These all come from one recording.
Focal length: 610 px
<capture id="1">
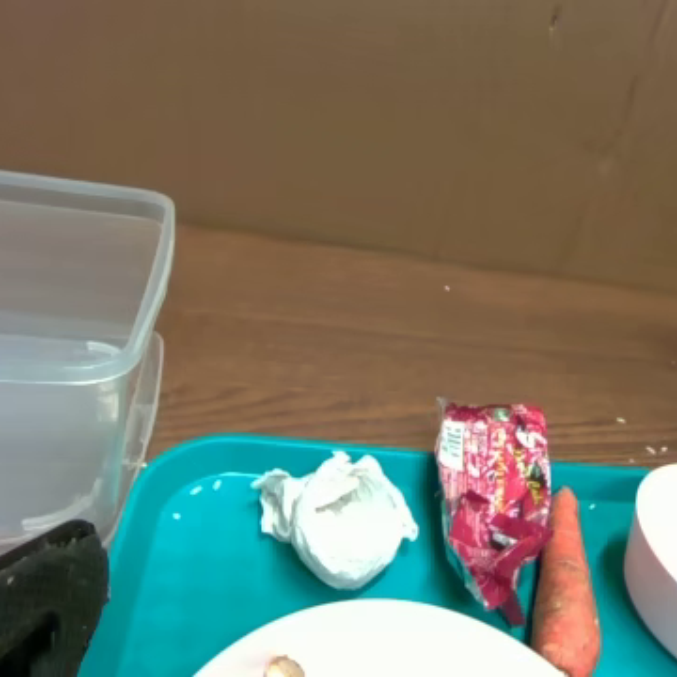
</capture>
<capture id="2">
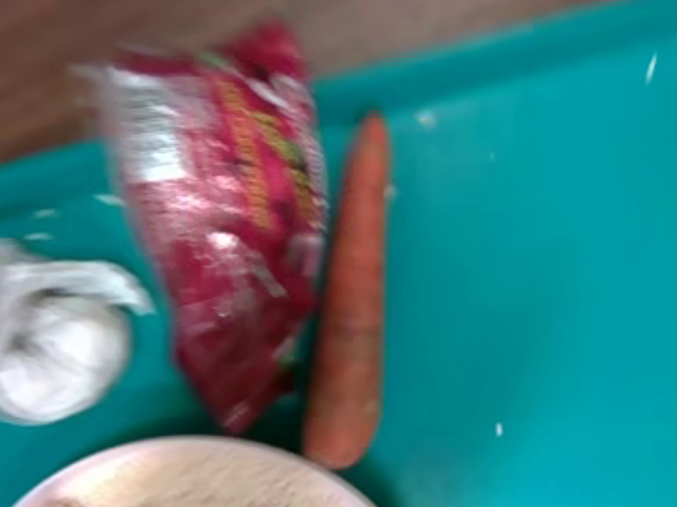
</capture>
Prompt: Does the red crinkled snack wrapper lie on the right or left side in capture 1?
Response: Right.

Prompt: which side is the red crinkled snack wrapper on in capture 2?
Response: Left.

